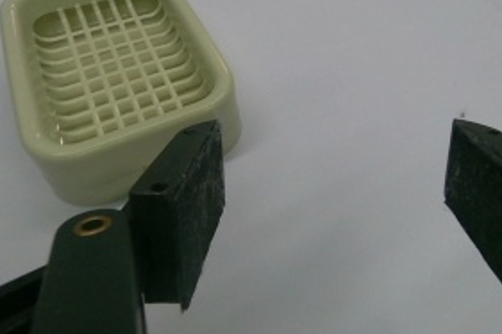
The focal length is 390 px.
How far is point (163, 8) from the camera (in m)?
0.214
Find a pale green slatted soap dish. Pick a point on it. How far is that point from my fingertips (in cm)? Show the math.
Where the fingertips would meet: pixel (327, 151), depth ≈ 11.4 cm
Pale green slatted soap dish: pixel (120, 75), depth ≈ 18.7 cm
Ahead = object depth - fingertip depth = 18.7 - 11.4 = 7.3 cm
Right of the fingertips ≈ -9.4 cm
Down from the fingertips ≈ -3.1 cm
Straight-line distance = sqrt(ahead^2 + right^2 + down^2) = sqrt(7.3^2 + (-9.4)^2 + (-3.1)^2) = 12.3 cm
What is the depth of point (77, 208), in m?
0.160
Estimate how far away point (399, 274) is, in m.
0.151
